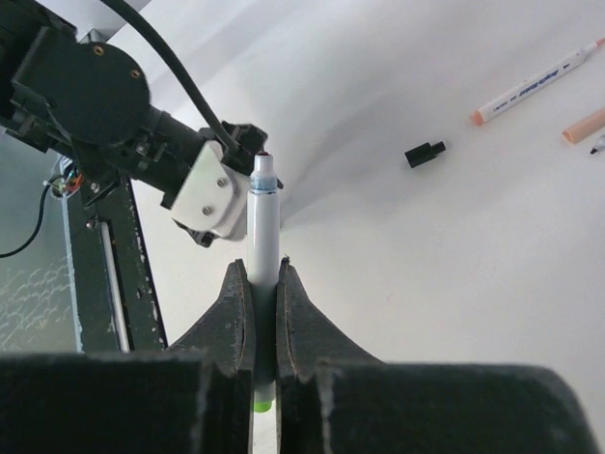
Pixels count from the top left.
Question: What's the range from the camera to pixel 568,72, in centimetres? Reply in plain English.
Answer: 35.6 centimeters or so.

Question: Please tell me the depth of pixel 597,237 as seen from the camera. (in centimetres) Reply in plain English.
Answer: Roughly 30.8 centimeters.

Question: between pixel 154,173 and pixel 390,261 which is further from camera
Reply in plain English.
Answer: The more distant is pixel 390,261.

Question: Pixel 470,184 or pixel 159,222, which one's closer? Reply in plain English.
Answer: Pixel 470,184 is nearer.

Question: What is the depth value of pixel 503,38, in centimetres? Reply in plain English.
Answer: 39.2 centimeters from the camera.

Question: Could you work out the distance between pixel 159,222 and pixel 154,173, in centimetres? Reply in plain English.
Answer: About 22.4 centimeters apart.

